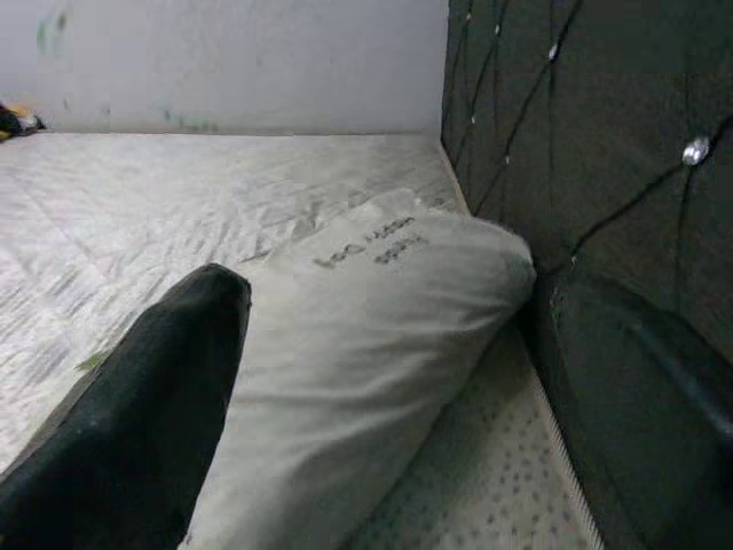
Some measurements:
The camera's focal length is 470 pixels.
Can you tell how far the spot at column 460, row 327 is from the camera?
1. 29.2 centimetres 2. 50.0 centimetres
2

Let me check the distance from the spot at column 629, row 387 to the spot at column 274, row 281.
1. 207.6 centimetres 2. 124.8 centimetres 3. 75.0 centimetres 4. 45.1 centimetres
4

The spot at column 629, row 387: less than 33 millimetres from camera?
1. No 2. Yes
1

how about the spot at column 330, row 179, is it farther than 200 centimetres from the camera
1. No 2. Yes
1

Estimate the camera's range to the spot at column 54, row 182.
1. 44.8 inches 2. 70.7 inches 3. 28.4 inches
1

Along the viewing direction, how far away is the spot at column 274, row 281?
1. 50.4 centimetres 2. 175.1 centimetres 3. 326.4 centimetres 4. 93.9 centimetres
1

